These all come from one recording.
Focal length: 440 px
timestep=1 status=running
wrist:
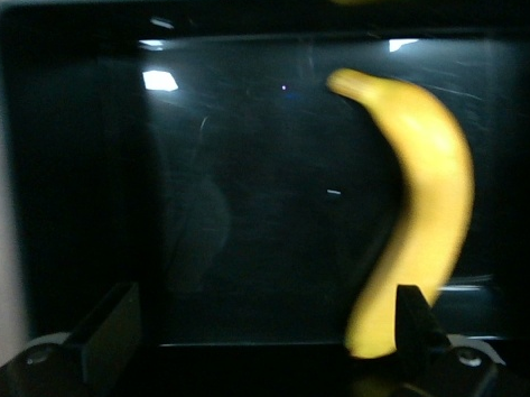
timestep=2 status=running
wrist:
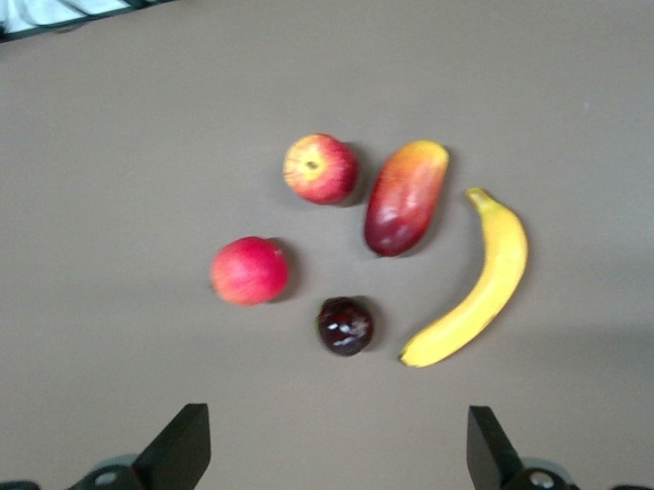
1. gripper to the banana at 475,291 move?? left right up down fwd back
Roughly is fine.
0.11 meters right, 0.01 meters up and 0.25 meters forward
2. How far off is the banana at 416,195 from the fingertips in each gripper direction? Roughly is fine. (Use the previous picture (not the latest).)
0.08 meters right, 0.02 meters up and 0.10 meters forward
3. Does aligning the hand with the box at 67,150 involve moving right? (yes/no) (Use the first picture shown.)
no
